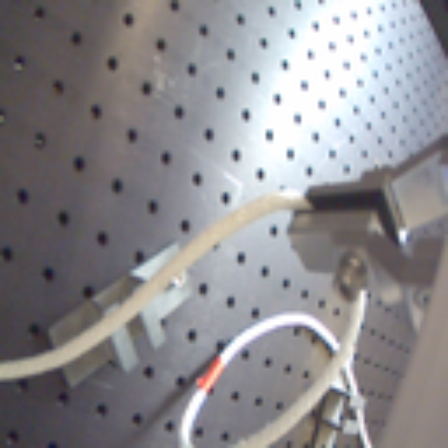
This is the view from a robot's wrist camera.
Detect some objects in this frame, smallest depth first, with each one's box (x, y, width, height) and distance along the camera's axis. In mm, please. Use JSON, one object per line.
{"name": "gray metal bracket", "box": [49, 245, 143, 143], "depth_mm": 182}
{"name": "white cable", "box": [178, 312, 193, 136], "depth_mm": 297}

